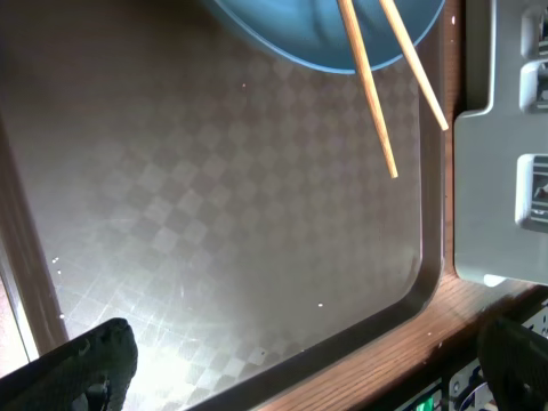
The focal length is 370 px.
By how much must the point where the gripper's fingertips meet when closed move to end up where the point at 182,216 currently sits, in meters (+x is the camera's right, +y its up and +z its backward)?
(-0.058, 0.028, -0.118)

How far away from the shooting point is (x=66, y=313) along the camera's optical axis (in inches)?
7.54

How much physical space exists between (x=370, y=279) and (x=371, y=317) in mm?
35

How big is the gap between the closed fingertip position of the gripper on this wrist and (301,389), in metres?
0.216

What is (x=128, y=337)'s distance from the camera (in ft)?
0.330

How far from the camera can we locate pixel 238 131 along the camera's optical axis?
0.222m

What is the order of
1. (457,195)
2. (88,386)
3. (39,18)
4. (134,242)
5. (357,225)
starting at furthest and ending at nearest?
(457,195) → (357,225) → (134,242) → (39,18) → (88,386)

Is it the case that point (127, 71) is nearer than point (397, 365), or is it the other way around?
point (127, 71)

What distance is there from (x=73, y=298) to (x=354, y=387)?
0.771 ft

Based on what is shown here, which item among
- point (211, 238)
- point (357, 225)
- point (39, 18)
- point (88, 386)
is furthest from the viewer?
point (357, 225)

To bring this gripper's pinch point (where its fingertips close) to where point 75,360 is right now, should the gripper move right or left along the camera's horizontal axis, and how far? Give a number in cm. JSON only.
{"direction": "left", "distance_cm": 4.7}

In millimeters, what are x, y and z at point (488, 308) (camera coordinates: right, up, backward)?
(247, -119, -406)

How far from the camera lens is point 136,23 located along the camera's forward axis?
187mm

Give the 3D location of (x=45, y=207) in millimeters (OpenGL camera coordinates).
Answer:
(-106, -1, -180)

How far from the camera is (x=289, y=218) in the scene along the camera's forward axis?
0.249 meters

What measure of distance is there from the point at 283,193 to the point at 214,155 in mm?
53

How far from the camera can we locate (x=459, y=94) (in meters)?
0.323

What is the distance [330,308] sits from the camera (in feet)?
0.919

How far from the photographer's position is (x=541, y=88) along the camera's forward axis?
266mm

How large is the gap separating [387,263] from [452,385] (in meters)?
0.157

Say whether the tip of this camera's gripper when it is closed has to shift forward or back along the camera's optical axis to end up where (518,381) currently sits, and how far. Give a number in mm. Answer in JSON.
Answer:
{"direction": "back", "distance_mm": 23}

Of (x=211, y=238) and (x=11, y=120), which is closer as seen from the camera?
(x=11, y=120)

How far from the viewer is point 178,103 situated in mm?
202

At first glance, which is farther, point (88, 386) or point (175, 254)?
point (175, 254)

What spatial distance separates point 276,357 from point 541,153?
253 mm

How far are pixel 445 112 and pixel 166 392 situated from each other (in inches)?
12.04

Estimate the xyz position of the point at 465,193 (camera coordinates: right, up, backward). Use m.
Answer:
(0.178, 0.011, -0.331)
